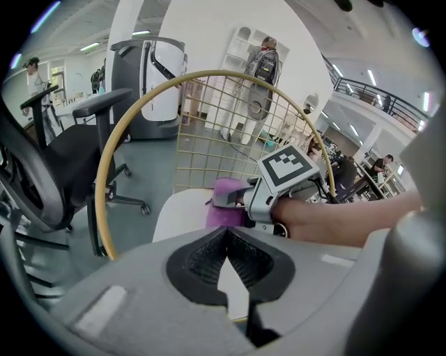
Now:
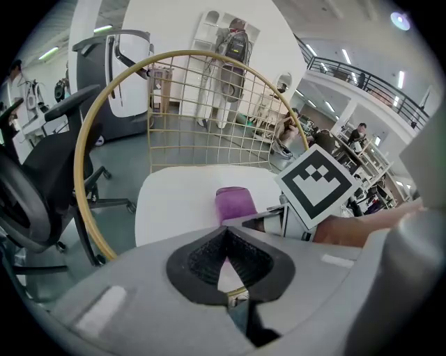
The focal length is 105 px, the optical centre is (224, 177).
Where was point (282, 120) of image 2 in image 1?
[306, 142]
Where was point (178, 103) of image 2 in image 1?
[205, 114]
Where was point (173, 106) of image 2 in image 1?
[200, 116]
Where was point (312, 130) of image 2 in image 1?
[335, 154]
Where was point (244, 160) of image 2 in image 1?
hidden
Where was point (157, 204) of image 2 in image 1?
[176, 228]
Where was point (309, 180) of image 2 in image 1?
moved
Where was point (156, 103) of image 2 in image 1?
[185, 111]
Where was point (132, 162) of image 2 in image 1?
[154, 165]
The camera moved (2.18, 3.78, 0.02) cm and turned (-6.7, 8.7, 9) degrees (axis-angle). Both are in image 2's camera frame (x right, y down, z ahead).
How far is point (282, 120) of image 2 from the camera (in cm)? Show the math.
Match in image 1: (306, 142)
Lens distortion: too large to triangulate
Depth ≈ 164.6 cm
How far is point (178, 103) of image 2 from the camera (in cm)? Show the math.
Match in image 1: (205, 114)
Lens distortion: too large to triangulate
Depth ≈ 172.0 cm
